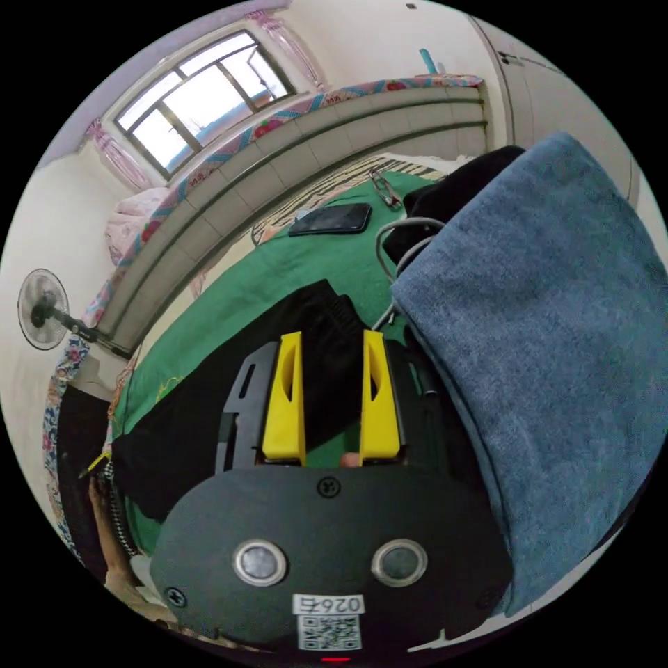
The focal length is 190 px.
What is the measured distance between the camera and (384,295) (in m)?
0.318

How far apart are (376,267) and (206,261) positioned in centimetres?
139.8

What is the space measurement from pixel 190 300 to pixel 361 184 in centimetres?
79.4

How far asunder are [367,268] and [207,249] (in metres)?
1.379

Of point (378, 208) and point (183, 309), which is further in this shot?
point (183, 309)

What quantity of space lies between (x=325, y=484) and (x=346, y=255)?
405 mm

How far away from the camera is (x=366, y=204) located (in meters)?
0.432

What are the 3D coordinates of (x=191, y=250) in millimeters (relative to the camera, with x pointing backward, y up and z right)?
(-1093, 633, -1037)

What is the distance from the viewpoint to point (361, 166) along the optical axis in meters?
0.605

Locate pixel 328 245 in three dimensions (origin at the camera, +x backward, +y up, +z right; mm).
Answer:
(-424, 218, -15)

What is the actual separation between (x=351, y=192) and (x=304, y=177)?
0.899 meters

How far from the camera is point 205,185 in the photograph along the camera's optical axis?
813 millimetres

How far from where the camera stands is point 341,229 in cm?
42.1

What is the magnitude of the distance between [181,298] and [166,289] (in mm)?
763

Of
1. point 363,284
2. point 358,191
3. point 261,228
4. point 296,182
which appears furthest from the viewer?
point 296,182

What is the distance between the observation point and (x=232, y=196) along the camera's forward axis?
3.138 ft

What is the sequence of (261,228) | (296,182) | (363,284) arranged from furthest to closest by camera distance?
1. (296,182)
2. (261,228)
3. (363,284)

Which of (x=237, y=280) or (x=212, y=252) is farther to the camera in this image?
(x=212, y=252)

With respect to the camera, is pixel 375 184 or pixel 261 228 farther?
pixel 261 228

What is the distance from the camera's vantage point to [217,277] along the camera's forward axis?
64.4 cm

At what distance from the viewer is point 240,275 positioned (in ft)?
1.727

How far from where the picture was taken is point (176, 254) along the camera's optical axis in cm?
104.6

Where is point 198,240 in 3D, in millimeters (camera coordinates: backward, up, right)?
(-1070, 692, -960)
